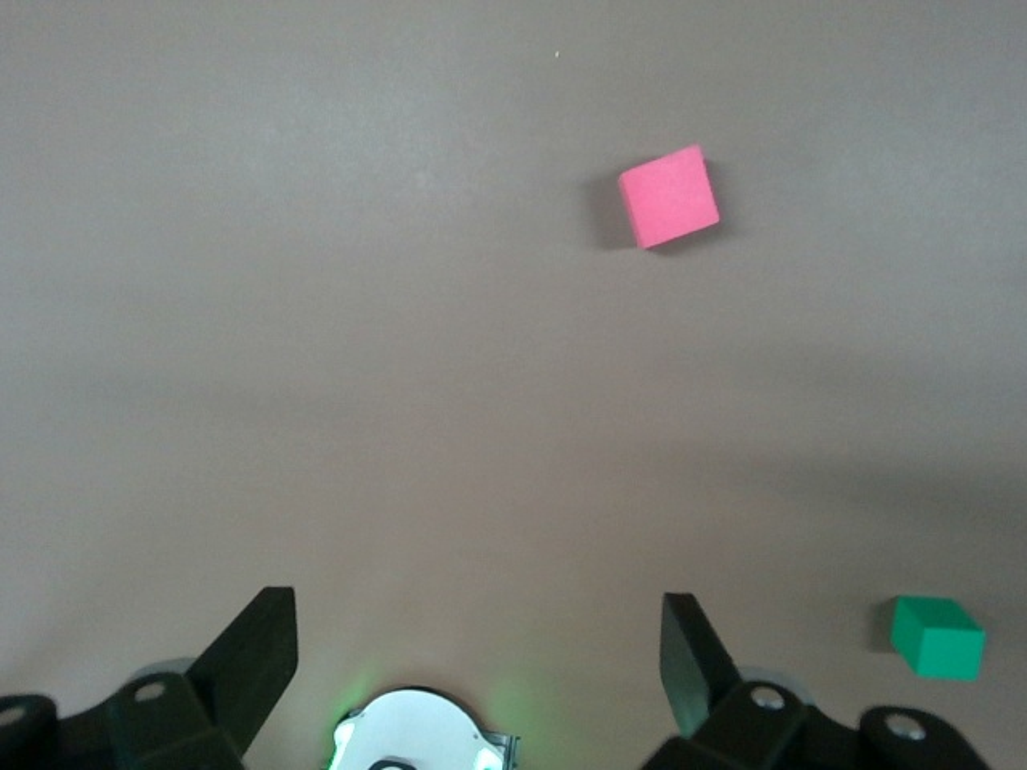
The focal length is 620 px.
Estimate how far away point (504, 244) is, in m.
0.550
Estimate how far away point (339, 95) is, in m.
0.535
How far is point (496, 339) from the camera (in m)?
0.571
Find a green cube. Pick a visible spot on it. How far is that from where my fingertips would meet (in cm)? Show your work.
Where the fingertips would meet: at (479, 626), depth ~ 16.4 cm
Green cube: at (939, 640), depth ~ 53.7 cm
Forward = object depth - fingertip depth = 53.7 - 16.4 = 37.3 cm
Right of the fingertips ~ 37.7 cm
Down from the fingertips ~ 15.5 cm
Straight-line distance = sqrt(forward**2 + right**2 + down**2) = sqrt(37.3**2 + 37.7**2 + 15.5**2) = 55.3 cm
